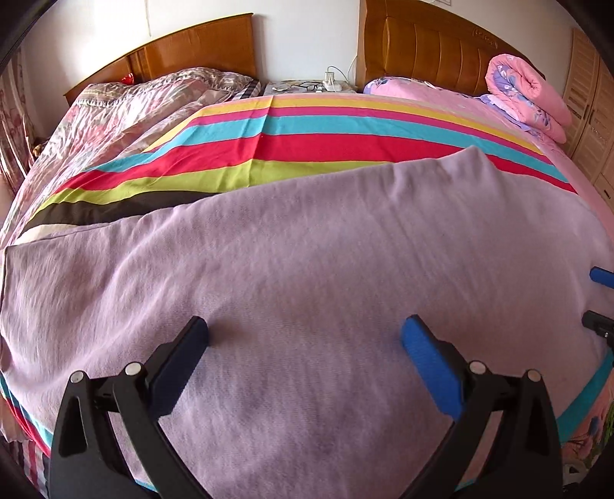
Say the depth of the spot at [262, 132]. Report lengths in centimeters. Leave out the unit. 26.5
Find the distance between the spot at [350, 209] and the camera. Report lengths in centimeters. Leave out the unit. 16.2
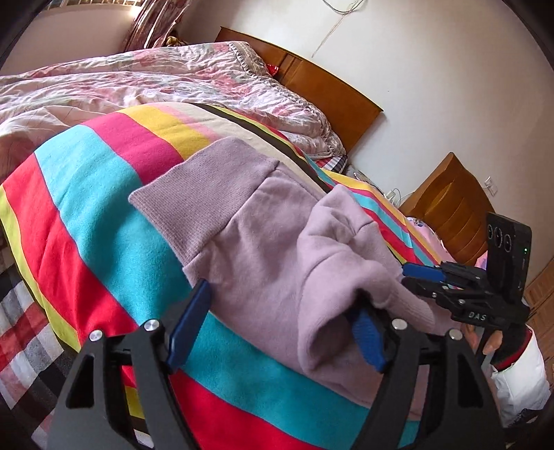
Say the depth of the spot at [106, 173]. Report lengths in centimeters. Leave out the unit. 11.3
Find the distance between the spot at [265, 262] and the camera. Report lengths in centimeters. Leave out the unit. 13.6
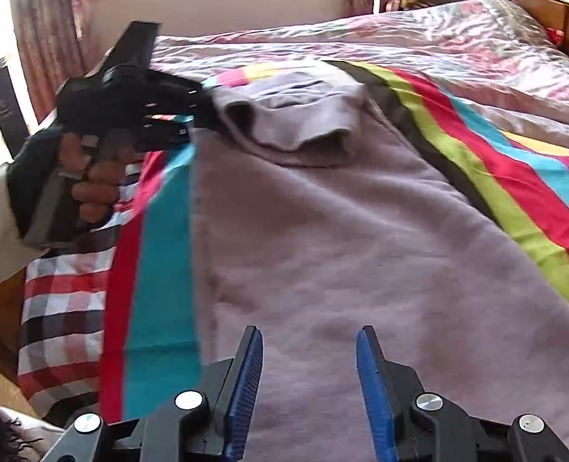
Say the depth of the spot at [240, 45]. Report lengths in centimeters. Leave out the unit. 115.5
Find the distance between the spot at [218, 225] and the camera. Report lengths in centimeters. Leave out the unit. 23.1
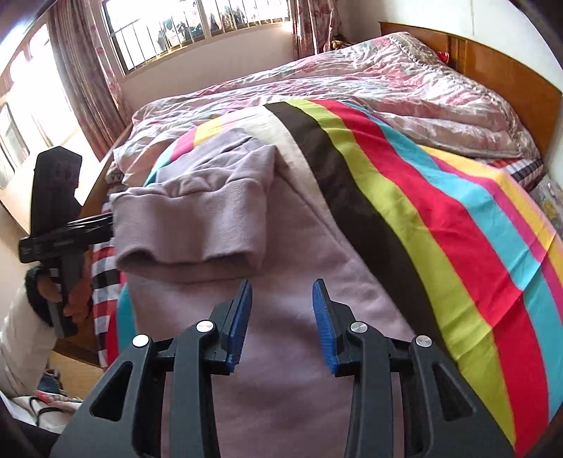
Say the depth of the spot at [453, 145]. Report lengths in centimeters. Leave out the unit. 49.7
Find the distance between the spot at [198, 56] and the camera. Report lengths in centimeters. Leave out the unit. 124.9
